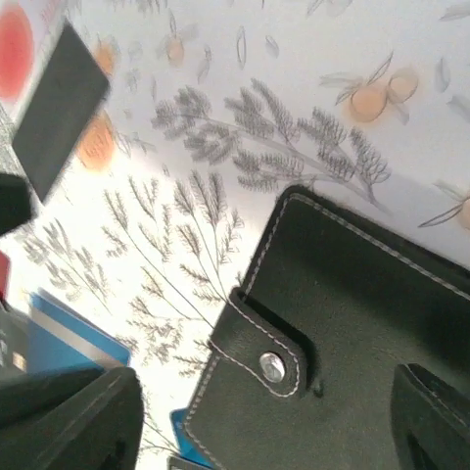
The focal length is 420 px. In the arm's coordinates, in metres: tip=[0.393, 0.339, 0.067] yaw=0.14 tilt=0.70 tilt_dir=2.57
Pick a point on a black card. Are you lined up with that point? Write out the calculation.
Black card: pixel (74, 85)
Spot straight below the gripper: (334, 352)
Error right in the picture ≈ -0.147 m
Error up in the picture ≈ 0.113 m
Picture right, in the arm's axes = (cos(yaw), sin(yaw)) = (cos(0.14), sin(0.14)) = (0.990, 0.140)
Picture up, in the arm's axes = (-sin(yaw), cos(yaw)) = (-0.140, 0.990)
Move = error right × picture right + error up × picture up = -0.147 × (0.990, 0.140) + 0.113 × (-0.140, 0.990) = (-0.161, 0.091) m
Goal = tip + move = (0.393, 0.339) + (-0.161, 0.091) = (0.232, 0.430) m
Distance to move = √((-0.161)² + 0.091²) = 0.185 m
Lined up (within 0.02 m)? 0.185 ≥ 0.02, so no
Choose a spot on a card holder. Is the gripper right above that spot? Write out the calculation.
Card holder: pixel (351, 304)
Spot straight below the gripper: (334, 352)
Error right in the picture ≈ 0.004 m
Error up in the picture ≈ 0.015 m
Picture right, in the arm's axes = (cos(yaw), sin(yaw)) = (cos(0.14), sin(0.14)) = (0.990, 0.140)
Picture up, in the arm's axes = (-sin(yaw), cos(yaw)) = (-0.140, 0.990)
Move = error right × picture right + error up × picture up = 0.004 × (0.990, 0.140) + 0.015 × (-0.140, 0.990) = (0.002, 0.015) m
Goal = tip + move = (0.393, 0.339) + (0.002, 0.015) = (0.395, 0.354) m
Distance to move = √(0.002² + 0.015²) = 0.015 m
Lined up (within 0.02 m)? 0.015 < 0.02, so yes
